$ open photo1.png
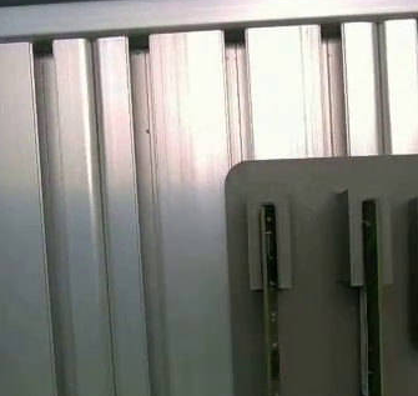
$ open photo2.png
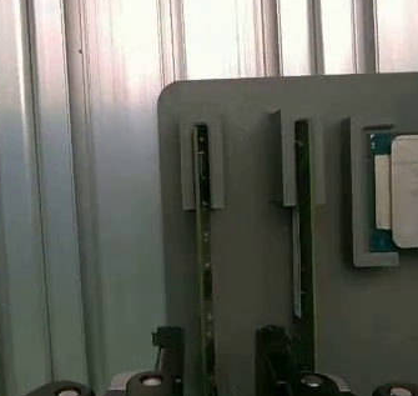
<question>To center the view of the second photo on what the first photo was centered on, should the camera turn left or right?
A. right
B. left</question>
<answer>B</answer>
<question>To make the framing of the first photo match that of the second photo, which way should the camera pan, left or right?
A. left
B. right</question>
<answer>B</answer>
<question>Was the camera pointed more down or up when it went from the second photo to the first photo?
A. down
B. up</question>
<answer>B</answer>
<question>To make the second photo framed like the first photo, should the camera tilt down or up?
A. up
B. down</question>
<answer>A</answer>
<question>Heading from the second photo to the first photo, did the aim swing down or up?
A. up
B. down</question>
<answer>A</answer>
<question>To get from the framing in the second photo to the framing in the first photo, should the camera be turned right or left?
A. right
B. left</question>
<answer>B</answer>
